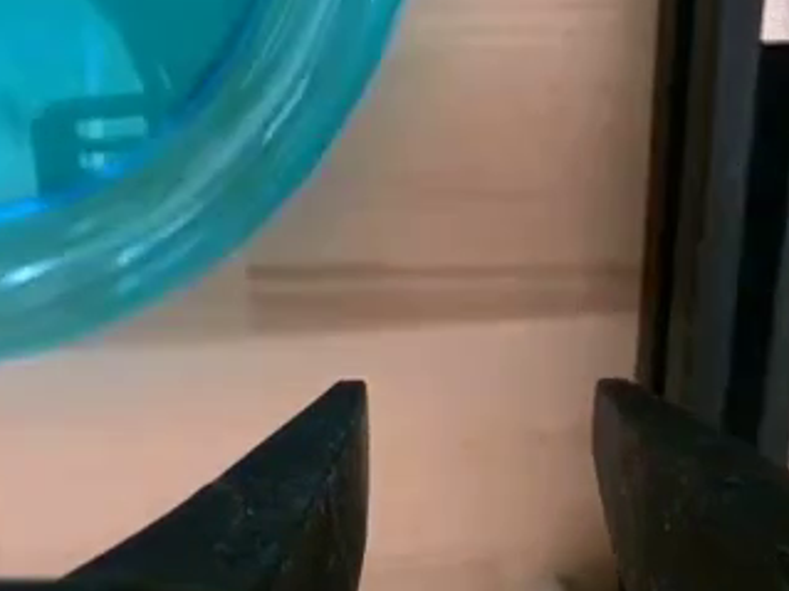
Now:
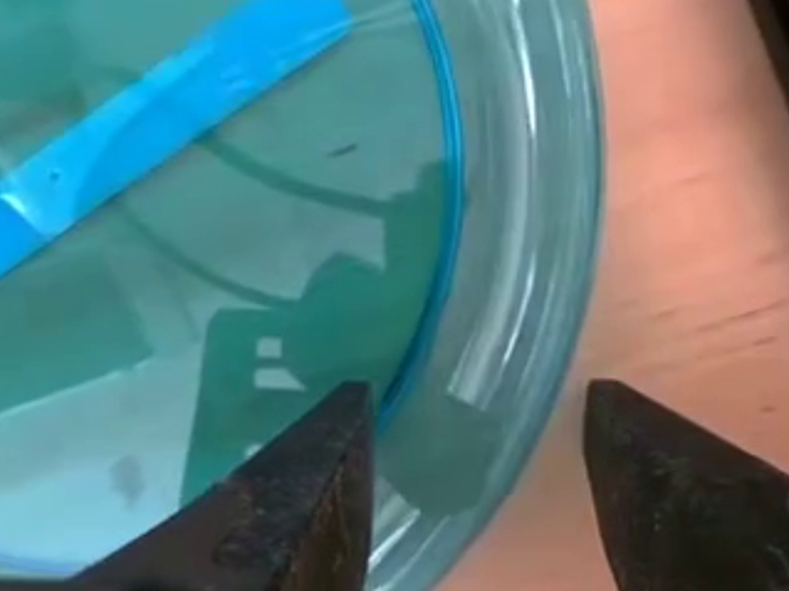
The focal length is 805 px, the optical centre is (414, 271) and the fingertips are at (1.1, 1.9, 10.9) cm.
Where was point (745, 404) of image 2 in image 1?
[535, 85]
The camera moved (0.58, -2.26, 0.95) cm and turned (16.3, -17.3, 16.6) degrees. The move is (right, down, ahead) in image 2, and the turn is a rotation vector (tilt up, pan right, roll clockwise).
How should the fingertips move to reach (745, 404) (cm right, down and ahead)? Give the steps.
In image 1: (535, 85)
Lens distortion: small
Corrected for the turn = (535, 85) rotated by (-16.3, 17.3, -16.6) degrees = (763, 245)
Disparity in y = 245 − 404 = -159 px
Pixels from centre = 245 − 271 = -26 px
Depth = (focal length × move down − pixels from centre × move ahead) ÷ disparity = (805 × (-2.26) − (-26) × 0.95) ÷ (-159) = (-1819.3 − (-24.7)) ÷ (-159) = -1794.6 ÷ (-159) = 11.3 cm
Right of the camera = (x − centre x) × depth ÷ focal length = (745 − 414) × 11.3 ÷ 805 = 4.6 cm
Down from the camera = (y − centre y) × depth ÷ focal length = (404 − 271) × 11.3 ÷ 805 = 1.9 cm
From the fingertips = (right, down, depth) − fingertips = (4.6, 1.9, 11.3) − (1.1, 1.9, 10.9) = (3.5, 0.0, 0.4) cm
If I closed now, would that point be between the fingertips? maybe
